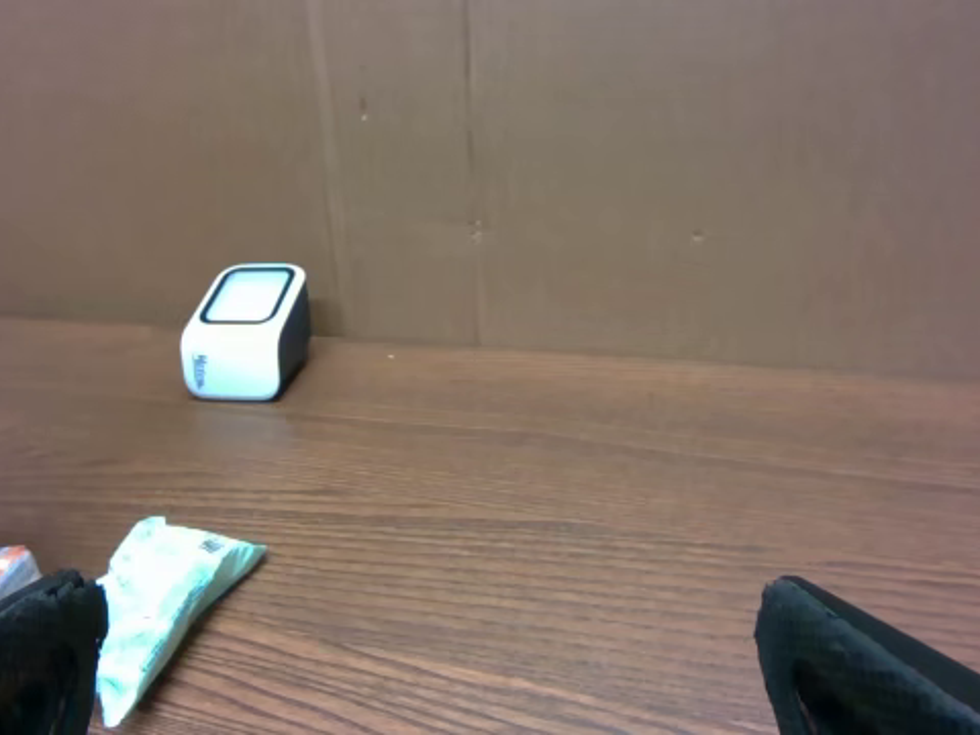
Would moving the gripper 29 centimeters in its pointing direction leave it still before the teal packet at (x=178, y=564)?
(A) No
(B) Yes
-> A
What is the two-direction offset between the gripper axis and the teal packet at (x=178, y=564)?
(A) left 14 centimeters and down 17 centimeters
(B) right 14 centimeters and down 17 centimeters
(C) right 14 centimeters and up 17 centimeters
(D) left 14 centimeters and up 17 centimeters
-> A
